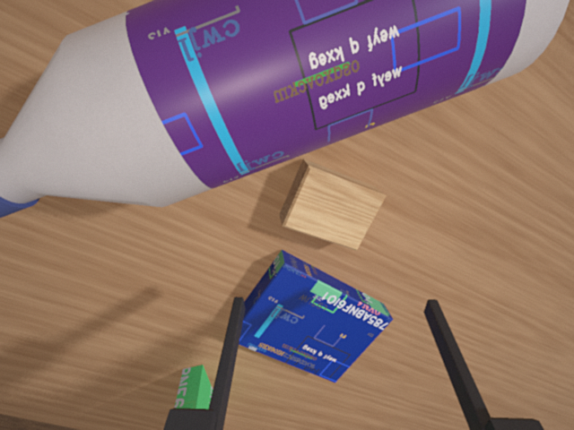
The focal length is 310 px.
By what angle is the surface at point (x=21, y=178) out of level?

Approx. 28 degrees.

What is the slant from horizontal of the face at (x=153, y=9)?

Approx. 57 degrees.

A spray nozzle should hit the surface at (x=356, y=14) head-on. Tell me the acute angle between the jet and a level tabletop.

Approx. 82 degrees.

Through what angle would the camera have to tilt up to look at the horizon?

Approx. 66 degrees.

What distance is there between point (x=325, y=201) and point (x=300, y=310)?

Approx. 74mm.

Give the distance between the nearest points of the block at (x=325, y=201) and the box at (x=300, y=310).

Approx. 22mm.

